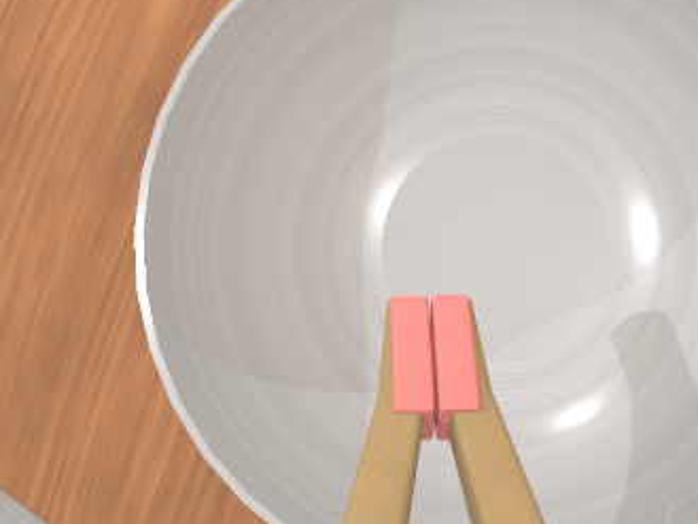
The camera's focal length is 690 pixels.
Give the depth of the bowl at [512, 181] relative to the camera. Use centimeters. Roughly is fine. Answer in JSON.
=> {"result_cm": 23}
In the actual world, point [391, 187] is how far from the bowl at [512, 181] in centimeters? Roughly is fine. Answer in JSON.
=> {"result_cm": 4}
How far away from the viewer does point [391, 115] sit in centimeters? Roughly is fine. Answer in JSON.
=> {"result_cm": 23}
